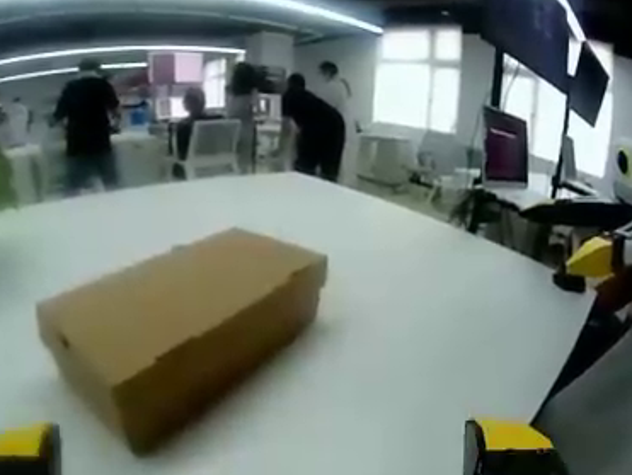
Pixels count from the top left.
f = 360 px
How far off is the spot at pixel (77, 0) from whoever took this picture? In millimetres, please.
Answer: 3156 mm
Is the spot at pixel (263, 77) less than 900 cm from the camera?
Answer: yep
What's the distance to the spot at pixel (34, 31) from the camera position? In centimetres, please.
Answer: 353.1 cm
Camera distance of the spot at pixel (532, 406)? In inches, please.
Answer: 13.0 in
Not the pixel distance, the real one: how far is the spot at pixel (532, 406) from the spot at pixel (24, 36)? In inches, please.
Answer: 257.1 in
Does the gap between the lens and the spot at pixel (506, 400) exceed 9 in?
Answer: yep
